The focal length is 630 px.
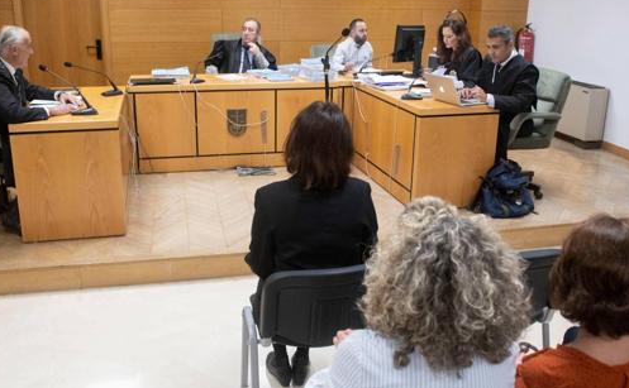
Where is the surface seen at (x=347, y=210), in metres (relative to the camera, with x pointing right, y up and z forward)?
(0.11, -0.05, 2.10)

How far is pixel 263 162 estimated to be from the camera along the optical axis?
5.18 m

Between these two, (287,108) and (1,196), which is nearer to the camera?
(1,196)

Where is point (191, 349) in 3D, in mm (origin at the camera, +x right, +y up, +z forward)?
(-555, -702, 2854)

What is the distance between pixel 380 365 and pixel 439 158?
301 centimetres

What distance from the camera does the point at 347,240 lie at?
211 centimetres

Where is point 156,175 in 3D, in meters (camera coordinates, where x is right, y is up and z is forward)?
(-1.24, 0.15, 4.93)

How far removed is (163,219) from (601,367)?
311 cm

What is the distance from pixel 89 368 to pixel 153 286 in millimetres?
799

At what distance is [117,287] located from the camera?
11.2 feet

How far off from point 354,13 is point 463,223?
6.14 metres

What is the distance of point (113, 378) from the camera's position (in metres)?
2.63

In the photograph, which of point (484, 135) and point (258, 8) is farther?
point (258, 8)

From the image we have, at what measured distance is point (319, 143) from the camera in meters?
2.02

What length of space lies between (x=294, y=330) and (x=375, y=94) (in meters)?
3.04

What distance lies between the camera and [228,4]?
663 centimetres

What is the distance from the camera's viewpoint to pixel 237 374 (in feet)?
8.81

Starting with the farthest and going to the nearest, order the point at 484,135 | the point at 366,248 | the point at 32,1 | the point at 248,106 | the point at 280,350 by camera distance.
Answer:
the point at 32,1, the point at 248,106, the point at 484,135, the point at 280,350, the point at 366,248

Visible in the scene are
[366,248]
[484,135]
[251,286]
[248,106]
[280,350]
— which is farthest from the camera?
[248,106]

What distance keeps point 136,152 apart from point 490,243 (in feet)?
13.2

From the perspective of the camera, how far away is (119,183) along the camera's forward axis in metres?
3.62

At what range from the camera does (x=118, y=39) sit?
6.49 m

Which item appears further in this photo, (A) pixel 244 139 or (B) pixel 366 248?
(A) pixel 244 139
